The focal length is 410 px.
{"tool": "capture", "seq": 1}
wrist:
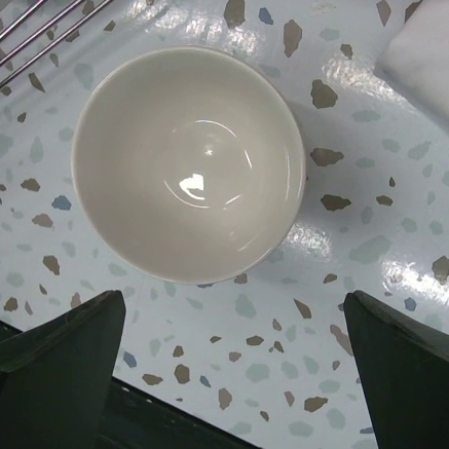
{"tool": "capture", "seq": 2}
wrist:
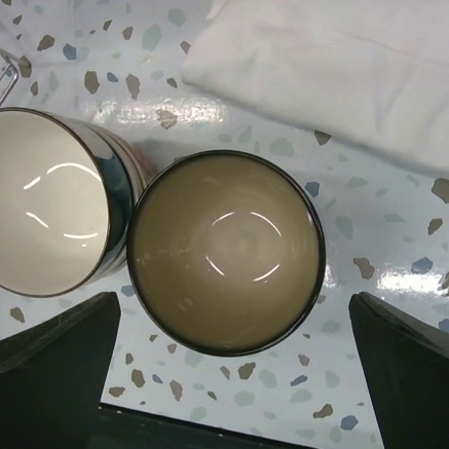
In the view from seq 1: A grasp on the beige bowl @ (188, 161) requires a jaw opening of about 11.4 cm.
